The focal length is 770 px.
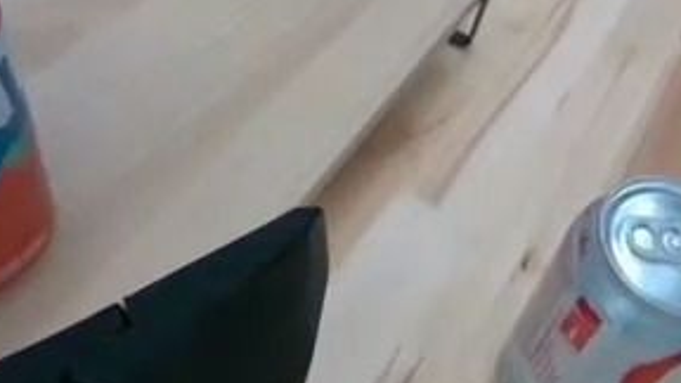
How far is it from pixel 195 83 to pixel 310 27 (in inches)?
2.59

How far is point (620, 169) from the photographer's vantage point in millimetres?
410

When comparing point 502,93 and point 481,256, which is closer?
point 481,256

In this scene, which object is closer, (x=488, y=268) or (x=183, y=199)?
(x=183, y=199)

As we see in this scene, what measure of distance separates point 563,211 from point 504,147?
0.049 m

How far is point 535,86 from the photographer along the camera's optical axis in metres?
0.442

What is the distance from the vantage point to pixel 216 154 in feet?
1.081

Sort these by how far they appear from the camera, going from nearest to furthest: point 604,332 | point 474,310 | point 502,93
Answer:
1. point 604,332
2. point 474,310
3. point 502,93

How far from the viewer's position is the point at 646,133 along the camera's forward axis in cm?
42.9

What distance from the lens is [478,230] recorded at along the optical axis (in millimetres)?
377

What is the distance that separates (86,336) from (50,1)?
0.331 metres

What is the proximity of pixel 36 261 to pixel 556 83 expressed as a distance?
29.0cm

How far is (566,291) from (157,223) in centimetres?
15.4

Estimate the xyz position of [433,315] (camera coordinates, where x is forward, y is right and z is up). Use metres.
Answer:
(0.348, 0.043, -0.055)

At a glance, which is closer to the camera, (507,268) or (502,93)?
(507,268)

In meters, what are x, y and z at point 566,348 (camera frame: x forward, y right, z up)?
(0.261, 0.078, -0.054)

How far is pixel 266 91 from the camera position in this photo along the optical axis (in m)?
0.355

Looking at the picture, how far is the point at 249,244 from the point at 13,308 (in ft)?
0.689

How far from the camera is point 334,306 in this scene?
1.135 feet

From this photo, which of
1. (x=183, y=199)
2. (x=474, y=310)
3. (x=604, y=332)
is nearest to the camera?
(x=604, y=332)

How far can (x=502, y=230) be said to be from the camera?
1.242ft

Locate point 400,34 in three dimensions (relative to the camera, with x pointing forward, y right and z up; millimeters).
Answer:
(387, 31, 80)

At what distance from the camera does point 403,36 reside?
38.6cm
